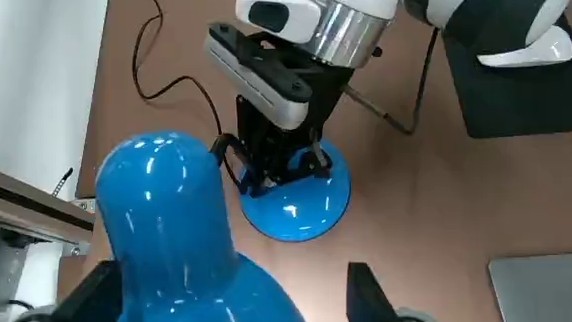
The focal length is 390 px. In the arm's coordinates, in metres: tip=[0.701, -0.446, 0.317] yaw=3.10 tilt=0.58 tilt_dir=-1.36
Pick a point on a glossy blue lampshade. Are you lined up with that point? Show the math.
Glossy blue lampshade: at (205, 314)
Spot straight below the gripper: (242, 271)
Error right in the image: about -0.012 m
Error up in the image: about -0.018 m
Image right, in the arm's axes = (cos(yaw), sin(yaw)) = (cos(3.10), sin(3.10)) = (-0.999, 0.042)
Image up, in the arm's axes = (-sin(yaw), cos(yaw)) = (-0.042, -0.999)
Move = error right * image right + error up * image up = -0.012 * (-0.999, 0.042) + (-0.018) * (-0.042, -0.999) = (0.013, 0.017) m
Target = tip + move = (0.701, -0.446) + (0.013, 0.017) = (0.714, -0.429) m
Length of the move = sqrt(0.013^2 + 0.017^2) = 0.021 m
Lined up (within 0.02 m)? 0.021 >= 0.02, so no
